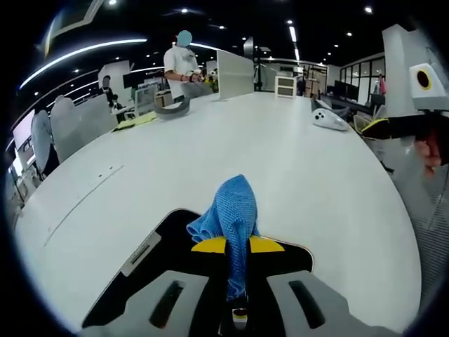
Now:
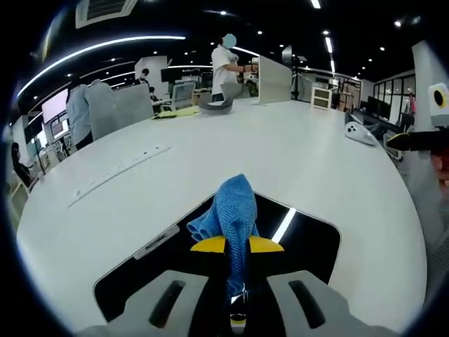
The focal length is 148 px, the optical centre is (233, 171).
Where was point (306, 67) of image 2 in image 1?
[270, 58]
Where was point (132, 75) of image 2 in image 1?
[96, 84]
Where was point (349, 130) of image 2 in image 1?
[317, 117]
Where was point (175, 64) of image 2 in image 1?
[138, 68]
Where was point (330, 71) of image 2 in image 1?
[295, 60]
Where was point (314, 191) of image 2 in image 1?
[278, 202]
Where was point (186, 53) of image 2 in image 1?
[148, 55]
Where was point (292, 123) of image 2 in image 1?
[253, 118]
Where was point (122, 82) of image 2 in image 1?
[87, 93]
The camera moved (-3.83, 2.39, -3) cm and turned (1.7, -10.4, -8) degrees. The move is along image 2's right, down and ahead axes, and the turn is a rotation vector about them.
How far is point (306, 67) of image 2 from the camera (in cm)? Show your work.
Match in image 1: (270, 58)
Lens distortion: too large to triangulate
Estimated depth ≈ 439.4 cm
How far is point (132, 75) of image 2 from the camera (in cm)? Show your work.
Match in image 1: (96, 84)
Lens distortion: too large to triangulate
Estimated depth ≈ 404.1 cm
